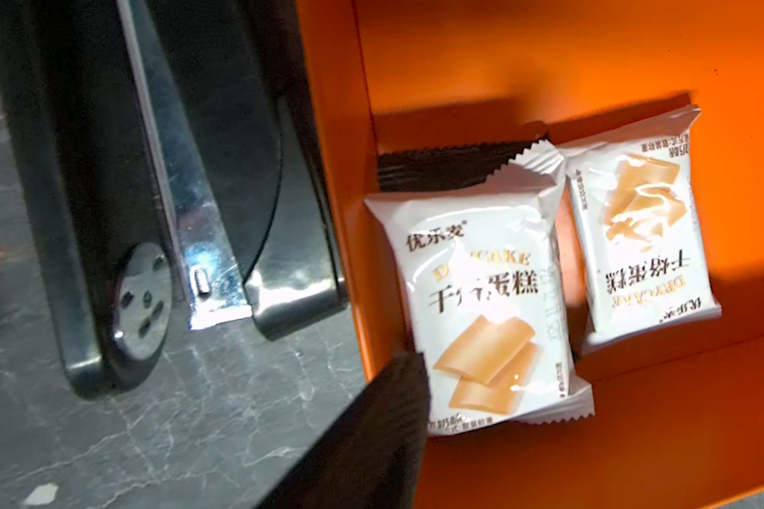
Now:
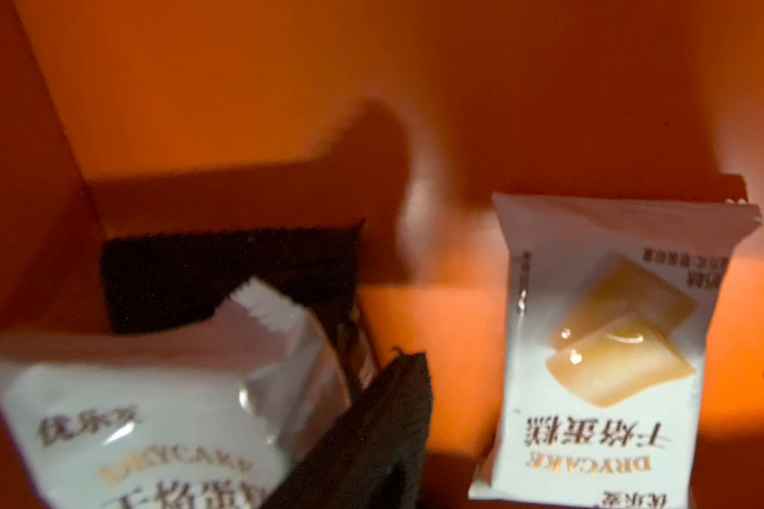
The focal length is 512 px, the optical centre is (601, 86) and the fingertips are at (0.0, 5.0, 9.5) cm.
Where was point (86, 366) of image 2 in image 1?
[438, 200]
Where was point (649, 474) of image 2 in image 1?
[685, 287]
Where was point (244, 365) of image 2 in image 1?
[536, 188]
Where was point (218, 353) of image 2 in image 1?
[517, 184]
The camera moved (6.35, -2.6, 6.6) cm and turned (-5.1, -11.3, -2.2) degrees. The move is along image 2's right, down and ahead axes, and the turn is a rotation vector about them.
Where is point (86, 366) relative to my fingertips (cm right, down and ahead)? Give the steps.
Same point in image 1: (438, 200)
Lens distortion: small
Without the rotation = (438, 200) rotated by (5.1, 11.3, 2.2) degrees = (542, 145)
Disparity in x = 542 - 86 = 456 px
Pixels from centre = 542 - 601 = -59 px
Depth = (focal length · move right - pixels from centre · move ahead) / disparity = (512 · 6.35 - (-59) · 6.6) / 456 = (3251.2 - (-389.4)) / 456 = 3640.6 / 456 = 8.0 cm
Right of the camera ≈ -8.0 cm
Down from the camera ≈ 4.1 cm
Offset = (right, down, depth) - fingertips = (-8.0, 4.1, 8.0) - (0.0, 5.0, 9.5) = (-8.0, -0.9, -1.5) cm
Would closing now pinch that exact spot? no
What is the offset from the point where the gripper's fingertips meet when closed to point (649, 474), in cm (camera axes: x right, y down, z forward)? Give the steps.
Same point in image 1: (685, 287)
Lens distortion: small
Without the rotation = (685, 287) rotated by (5.1, 11.3, 2.2) degrees = (782, 250)
Disparity in y = 250 - 474 = -224 px
Pixels from centre = 250 - 86 = 164 px
Depth = (focal length · move down - pixels from centre · move ahead) / disparity = (512 · (-2.6) - 164 · 6.6) / (-224) = (-1331.2 - 1082.4) / (-224) = -2413.6 / (-224) = 10.8 cm
Right of the camera ≈ 1.0 cm
Down from the camera ≈ 7.7 cm
Offset = (right, down, depth) - fingertips = (1.0, 7.7, 10.8) - (0.0, 5.0, 9.5) = (1.0, 2.7, 1.3) cm
Would closing now pinch that exact spot? no
